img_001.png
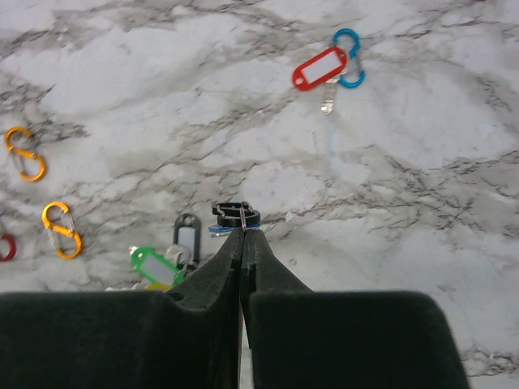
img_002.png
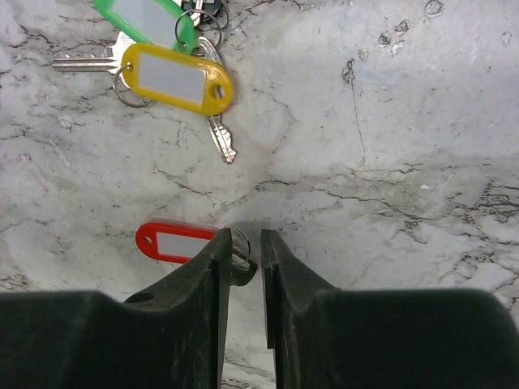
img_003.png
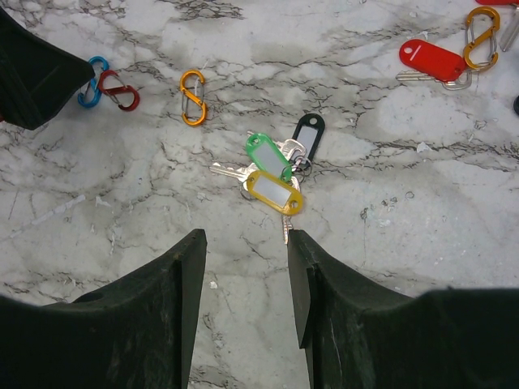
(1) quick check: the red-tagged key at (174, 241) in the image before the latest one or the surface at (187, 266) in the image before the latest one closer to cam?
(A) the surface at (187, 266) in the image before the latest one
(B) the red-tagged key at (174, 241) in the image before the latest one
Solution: A
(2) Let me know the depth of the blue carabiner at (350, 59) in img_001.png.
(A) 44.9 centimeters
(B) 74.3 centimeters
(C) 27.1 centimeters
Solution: C
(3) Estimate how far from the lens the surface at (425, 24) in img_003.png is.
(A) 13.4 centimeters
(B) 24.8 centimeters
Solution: B
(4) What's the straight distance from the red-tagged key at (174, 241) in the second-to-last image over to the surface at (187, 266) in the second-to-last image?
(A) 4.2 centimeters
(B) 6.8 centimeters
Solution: B
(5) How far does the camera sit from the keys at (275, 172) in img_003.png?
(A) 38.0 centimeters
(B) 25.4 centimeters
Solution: B
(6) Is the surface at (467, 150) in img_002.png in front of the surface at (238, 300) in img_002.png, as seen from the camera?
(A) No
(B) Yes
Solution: B
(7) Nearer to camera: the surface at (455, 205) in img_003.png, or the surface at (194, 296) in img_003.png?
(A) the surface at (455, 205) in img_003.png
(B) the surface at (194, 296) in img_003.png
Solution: B
